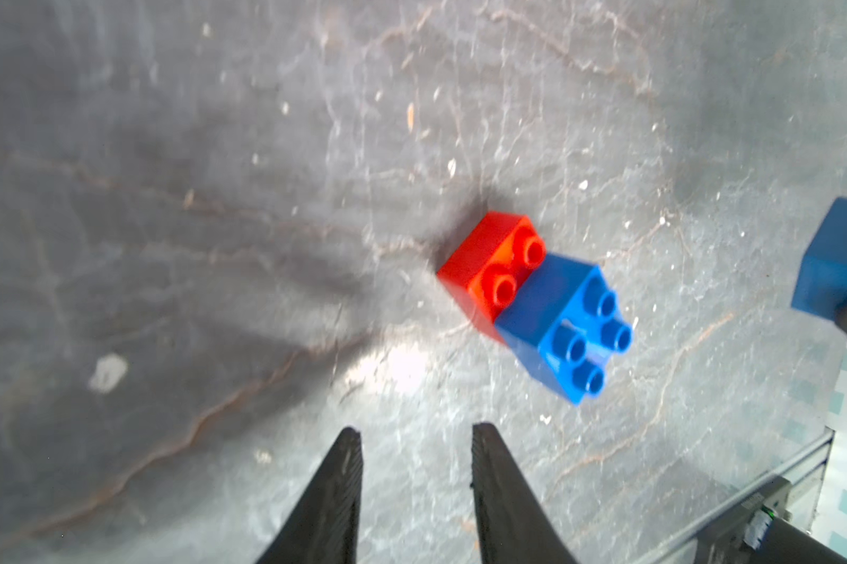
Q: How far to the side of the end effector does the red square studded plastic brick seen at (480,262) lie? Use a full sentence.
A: The horizontal offset in the image from the tool tip to the red square studded plastic brick seen at (480,262) is 0.022 m to the right.
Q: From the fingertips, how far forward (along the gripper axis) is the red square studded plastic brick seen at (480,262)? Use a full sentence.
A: The axial distance from the jaws to the red square studded plastic brick seen at (480,262) is 0.038 m.
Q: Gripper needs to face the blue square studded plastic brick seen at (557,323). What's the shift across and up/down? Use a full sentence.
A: To aim the arm at the blue square studded plastic brick seen at (557,323), jog it 0.042 m to the right and 0.022 m up.
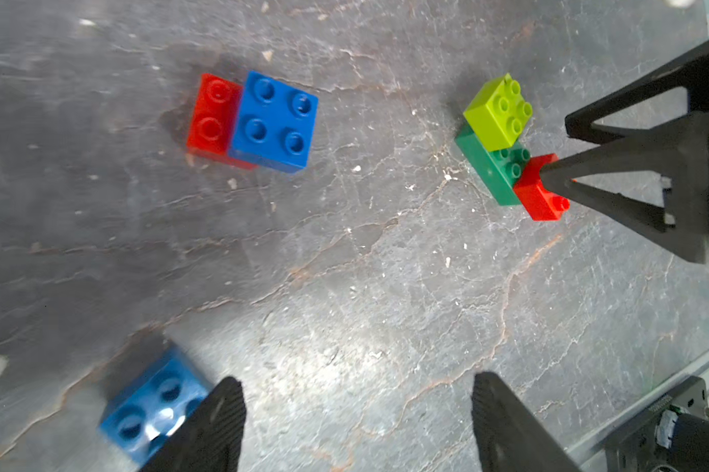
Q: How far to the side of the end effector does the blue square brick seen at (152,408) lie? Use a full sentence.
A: The horizontal offset in the image from the tool tip to the blue square brick seen at (152,408) is 0.078 m to the left.
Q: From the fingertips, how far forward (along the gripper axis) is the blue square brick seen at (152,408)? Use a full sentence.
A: The axial distance from the jaws to the blue square brick seen at (152,408) is 0.021 m.
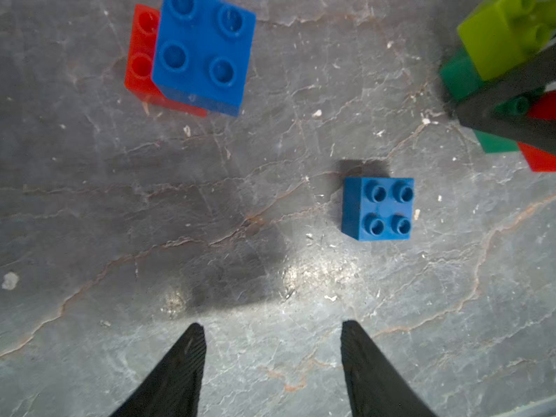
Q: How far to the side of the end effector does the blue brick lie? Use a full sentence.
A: The horizontal offset in the image from the tool tip to the blue brick is 0.058 m to the right.
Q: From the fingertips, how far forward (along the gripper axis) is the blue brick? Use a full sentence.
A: The axial distance from the jaws to the blue brick is 0.049 m.
